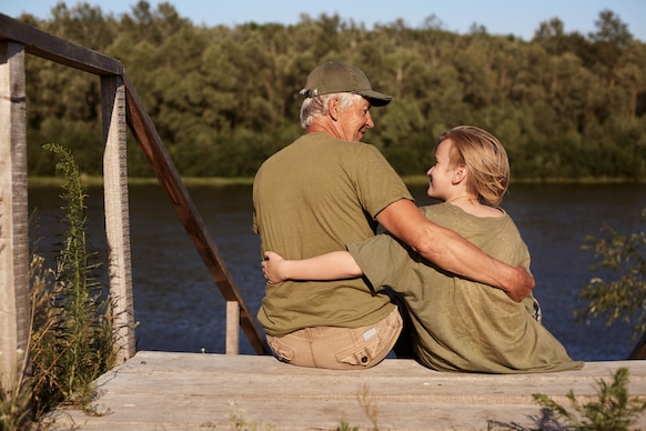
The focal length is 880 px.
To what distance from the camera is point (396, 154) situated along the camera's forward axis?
2012 inches

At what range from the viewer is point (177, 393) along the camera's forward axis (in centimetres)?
324

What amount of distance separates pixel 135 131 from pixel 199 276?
2198 cm

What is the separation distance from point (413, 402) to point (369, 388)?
0.63ft

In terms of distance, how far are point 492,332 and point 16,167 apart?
1.82 metres

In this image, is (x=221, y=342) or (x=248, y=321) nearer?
(x=248, y=321)

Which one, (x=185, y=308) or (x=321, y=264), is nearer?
(x=321, y=264)

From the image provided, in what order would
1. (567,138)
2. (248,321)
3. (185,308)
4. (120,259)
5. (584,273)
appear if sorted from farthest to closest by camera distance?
(567,138), (584,273), (185,308), (248,321), (120,259)

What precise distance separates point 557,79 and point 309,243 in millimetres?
58277

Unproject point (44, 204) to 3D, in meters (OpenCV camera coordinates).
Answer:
(-12.65, -0.48, 40.24)

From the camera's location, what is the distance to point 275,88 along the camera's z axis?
182 feet

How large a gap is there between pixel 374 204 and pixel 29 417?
4.61 feet

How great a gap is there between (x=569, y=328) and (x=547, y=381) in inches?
673

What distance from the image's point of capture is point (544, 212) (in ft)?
129

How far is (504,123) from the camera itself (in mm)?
55024

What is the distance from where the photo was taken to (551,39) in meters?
68.6

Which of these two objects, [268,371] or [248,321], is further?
[248,321]

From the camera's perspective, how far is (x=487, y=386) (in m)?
3.28

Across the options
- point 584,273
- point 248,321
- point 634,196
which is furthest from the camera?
point 634,196

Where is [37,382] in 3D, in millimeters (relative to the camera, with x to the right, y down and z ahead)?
(-1025, 599, 3171)

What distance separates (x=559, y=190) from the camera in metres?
51.5

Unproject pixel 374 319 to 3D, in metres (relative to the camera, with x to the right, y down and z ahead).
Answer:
(0.21, 0.41, 3.51)

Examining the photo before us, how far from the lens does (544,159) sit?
5489cm
